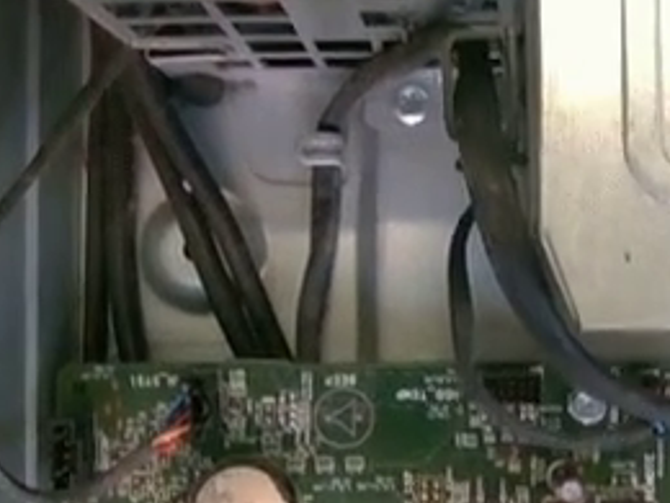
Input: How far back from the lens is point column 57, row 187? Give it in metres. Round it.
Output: Roughly 0.22 metres.
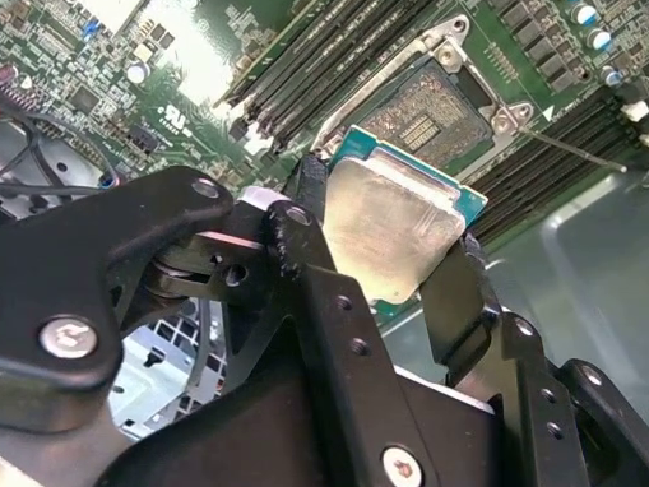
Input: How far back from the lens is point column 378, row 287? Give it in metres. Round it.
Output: Roughly 0.16 metres.
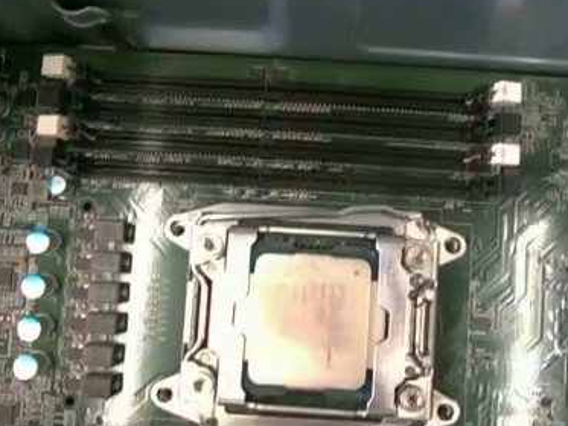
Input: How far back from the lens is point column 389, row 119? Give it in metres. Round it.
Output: Roughly 0.21 metres.
